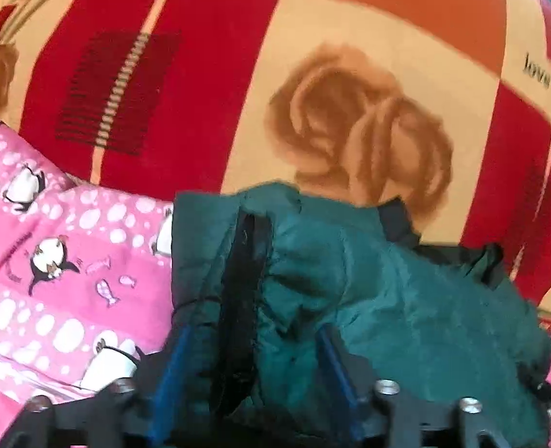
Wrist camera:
Check whether point (x=96, y=410) lies at a greater depth than point (x=334, y=49). Yes or no?
no
I'm checking: point (x=156, y=112) further than 4.2 inches from the camera? Yes or no?
yes
is point (x=399, y=290) closer than 3 inches to the camera
Yes or no?
no
From where the camera is, is point (x=104, y=218) the more distant one compared to point (x=70, y=312)? Yes or no?
yes
Find the real distance, not the image one, between point (x=104, y=218) and point (x=399, y=290). Report lengths in inches. Roughly is fine. Digits only.
9
Need depth of point (x=298, y=75) from the camera. Report lengths in inches. Roughly is fine. Digits only.
10
Work out how far point (x=156, y=112) is from point (x=298, y=75). Report lengths in inches. Roughly is fine. Digits only.
5
